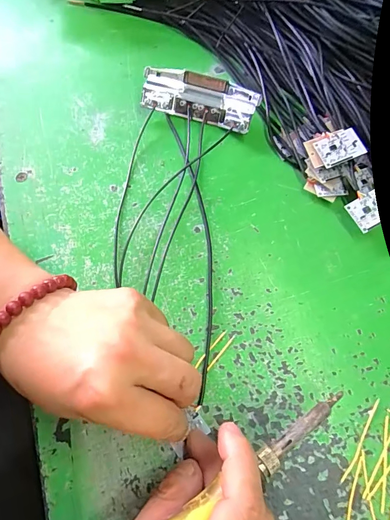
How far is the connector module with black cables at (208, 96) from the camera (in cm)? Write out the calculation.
Opposite edges: (143, 74), (259, 105)
True span ≈ 10.4 cm
Span in pixels = sqrt((259 - 143)^2 + (105 - 74)^2) = 120 px
Focal length ≈ 360 px
Distance from the camera = focal length * true span / span in pixels = 360 * 10.4 / 120 = 31.2 cm
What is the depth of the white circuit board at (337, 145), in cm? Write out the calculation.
Opposite edges: (318, 155), (360, 138)
True span ≈ 3.5 cm
Span in pixels = sqrt((360 - 318)^2 + (155 - 138)^2) = 45 px
Distance from the camera = focal length * true span / span in pixels = 360 * 3.5 / 45 = 28.0 cm
